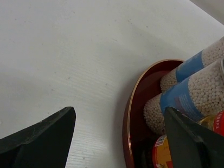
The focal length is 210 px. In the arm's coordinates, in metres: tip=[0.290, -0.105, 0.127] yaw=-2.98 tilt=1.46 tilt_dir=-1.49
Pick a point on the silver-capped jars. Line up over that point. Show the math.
Silver-capped jars: at (211, 88)
Spot straight below the gripper: (61, 149)
Error right in the image: about 0.108 m
Error up in the image: about 0.052 m
Image right, in the arm's axes = (cos(yaw), sin(yaw)) = (cos(-2.98), sin(-2.98)) = (-0.987, -0.161)
Image up, in the arm's axes = (-sin(yaw), cos(yaw)) = (0.161, -0.987)
Move = error right * image right + error up * image up = 0.108 * (-0.987, -0.161) + 0.052 * (0.161, -0.987) = (-0.098, -0.069) m
Target = tip + move = (0.290, -0.105) + (-0.098, -0.069) = (0.192, -0.174) m
Distance to move = sqrt((-0.098)^2 + (-0.069)^2) = 0.120 m
Already lined up (within 0.02 m)? 0.120 >= 0.02, so no
